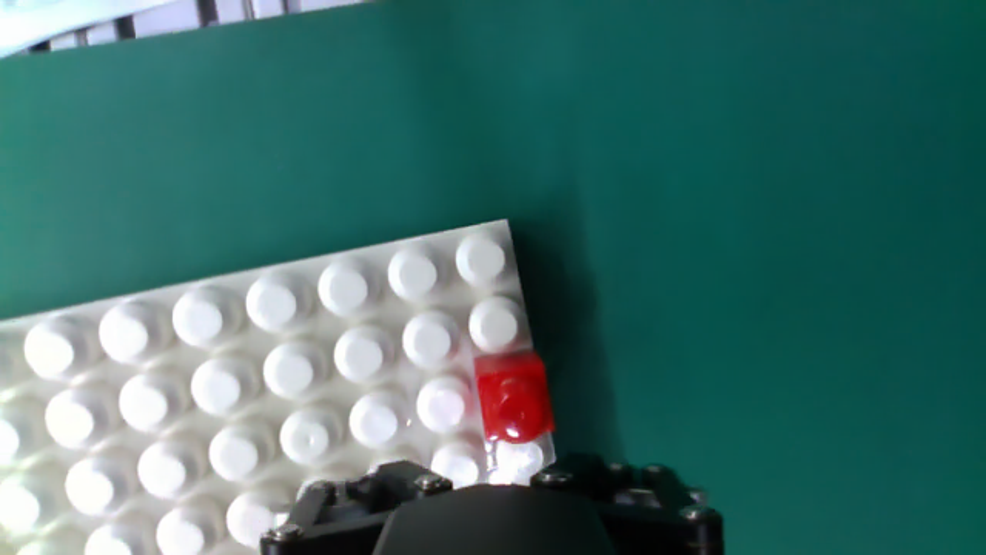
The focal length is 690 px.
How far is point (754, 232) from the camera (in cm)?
37.1
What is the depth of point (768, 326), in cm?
38.0
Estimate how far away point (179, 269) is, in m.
0.337
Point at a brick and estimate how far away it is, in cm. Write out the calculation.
Position in the image: (513, 398)
Edges: (481, 403), (548, 392)
Apparent span = √((548 - 481)² + (403 - 392)²) = 68 px
True span ≈ 3.1 cm
Depth = focal length × true span / apparent span = 690 × 3.1 / 68 = 31.5 cm
